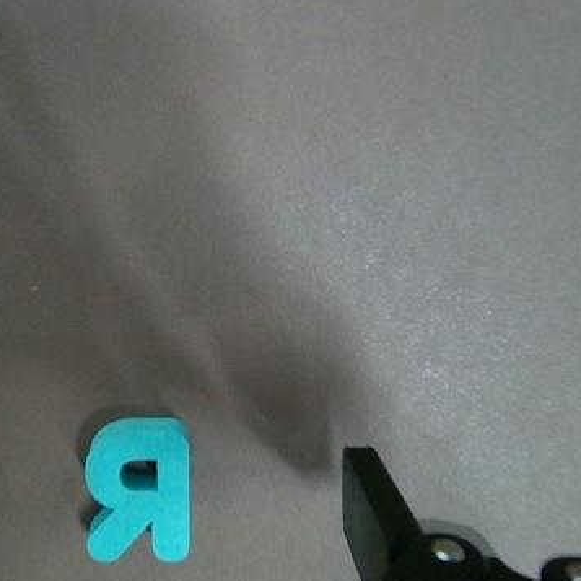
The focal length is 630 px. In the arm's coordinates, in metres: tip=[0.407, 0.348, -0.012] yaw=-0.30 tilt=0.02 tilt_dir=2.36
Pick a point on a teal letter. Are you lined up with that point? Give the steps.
Teal letter: pixel (140, 503)
Where the gripper would land: (159, 459)
Error right in the image: about -0.004 m
Error up in the image: about -0.004 m
Image right, in the arm's axes = (cos(yaw), sin(yaw)) = (cos(-0.30), sin(-0.30)) = (0.955, -0.296)
Image up, in the arm's axes = (-sin(yaw), cos(yaw)) = (0.296, 0.955)
Move = error right * image right + error up * image up = -0.004 * (0.955, -0.296) + (-0.004) * (0.296, 0.955) = (-0.005, -0.003) m
Target = tip + move = (0.407, 0.348) + (-0.005, -0.003) = (0.402, 0.345) m
Length of the move = sqrt((-0.005)^2 + (-0.003)^2) = 0.006 m
Lined up (within 0.02 m)? 0.006 < 0.02, so yes
